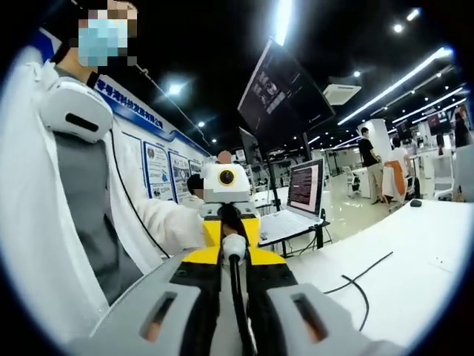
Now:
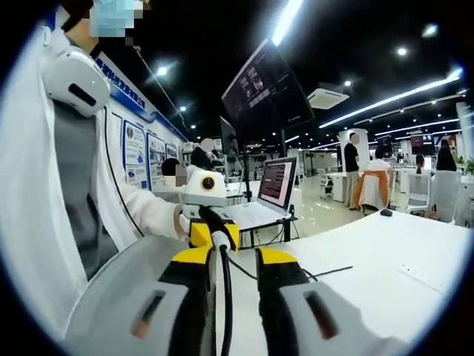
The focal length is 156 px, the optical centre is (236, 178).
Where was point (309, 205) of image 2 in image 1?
[338, 206]
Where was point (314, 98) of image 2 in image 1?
[328, 95]
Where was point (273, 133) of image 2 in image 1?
[294, 137]
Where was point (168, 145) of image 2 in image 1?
[191, 162]
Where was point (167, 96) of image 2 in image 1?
[183, 113]
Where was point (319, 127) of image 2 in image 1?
[338, 124]
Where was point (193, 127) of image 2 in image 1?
[214, 141]
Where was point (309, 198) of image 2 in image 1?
[337, 198]
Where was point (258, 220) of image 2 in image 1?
[290, 229]
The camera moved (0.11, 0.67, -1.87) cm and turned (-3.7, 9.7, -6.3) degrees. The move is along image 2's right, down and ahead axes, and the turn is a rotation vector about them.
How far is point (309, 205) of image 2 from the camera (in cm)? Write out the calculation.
Same point in image 1: (338, 206)
Lens distortion: too large to triangulate
Estimated depth: about 363.4 cm
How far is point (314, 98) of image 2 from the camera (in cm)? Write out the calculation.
Same point in image 1: (328, 95)
Lens distortion: too large to triangulate
Estimated depth: about 262.5 cm
